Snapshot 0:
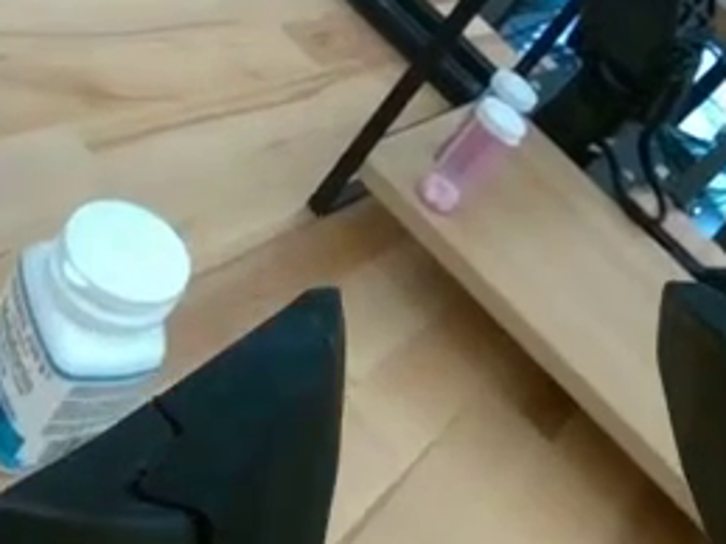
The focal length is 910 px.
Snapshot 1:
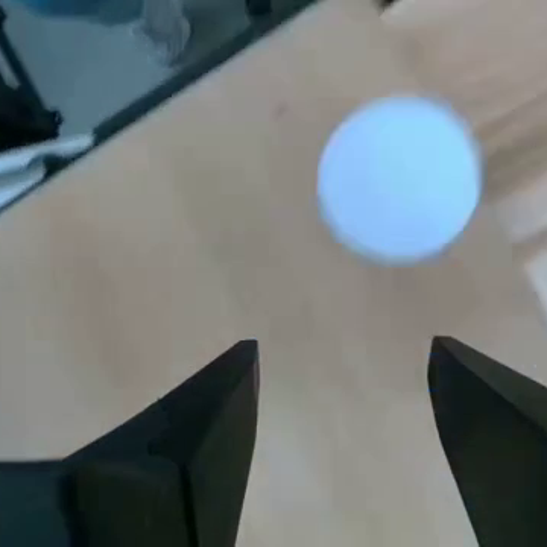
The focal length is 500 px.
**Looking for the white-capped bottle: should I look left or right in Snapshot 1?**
right

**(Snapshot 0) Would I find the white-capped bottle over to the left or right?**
left

